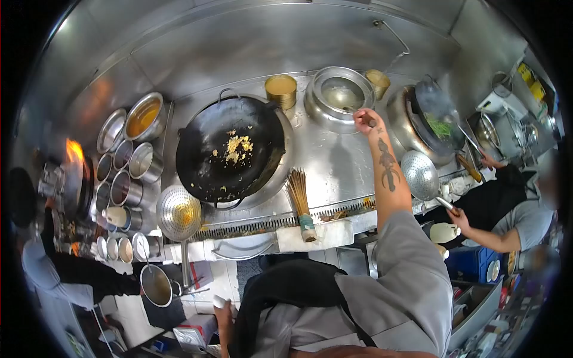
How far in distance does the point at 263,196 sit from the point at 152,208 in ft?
1.849

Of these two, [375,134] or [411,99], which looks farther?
[411,99]

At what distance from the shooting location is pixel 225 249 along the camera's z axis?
0.652 m

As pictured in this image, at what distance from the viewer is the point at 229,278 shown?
4.231 ft

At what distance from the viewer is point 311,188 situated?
0.804m

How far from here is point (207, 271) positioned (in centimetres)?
126.4

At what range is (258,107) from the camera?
0.709m

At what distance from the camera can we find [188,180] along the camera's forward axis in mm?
632

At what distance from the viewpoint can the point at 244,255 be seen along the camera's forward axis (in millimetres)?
641

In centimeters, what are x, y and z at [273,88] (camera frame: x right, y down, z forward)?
(-6.9, -44.1, 78.1)

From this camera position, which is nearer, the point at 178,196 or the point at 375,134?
the point at 375,134

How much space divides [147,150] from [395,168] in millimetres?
985

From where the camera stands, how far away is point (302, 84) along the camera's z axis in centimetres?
93.2

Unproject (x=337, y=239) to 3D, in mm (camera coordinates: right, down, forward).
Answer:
(187, 221, 663)

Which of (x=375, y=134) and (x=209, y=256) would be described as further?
(x=209, y=256)

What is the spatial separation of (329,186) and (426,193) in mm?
513

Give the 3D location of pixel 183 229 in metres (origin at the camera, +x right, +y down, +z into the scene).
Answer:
(-0.464, 0.208, 0.701)

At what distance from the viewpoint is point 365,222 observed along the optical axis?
0.684 meters

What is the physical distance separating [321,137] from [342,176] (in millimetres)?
213

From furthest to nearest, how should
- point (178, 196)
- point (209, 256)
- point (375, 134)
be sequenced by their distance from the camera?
point (178, 196) > point (209, 256) > point (375, 134)

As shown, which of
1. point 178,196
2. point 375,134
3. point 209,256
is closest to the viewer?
point 375,134

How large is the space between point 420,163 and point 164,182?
52.94 inches

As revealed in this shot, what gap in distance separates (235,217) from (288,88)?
2.128ft
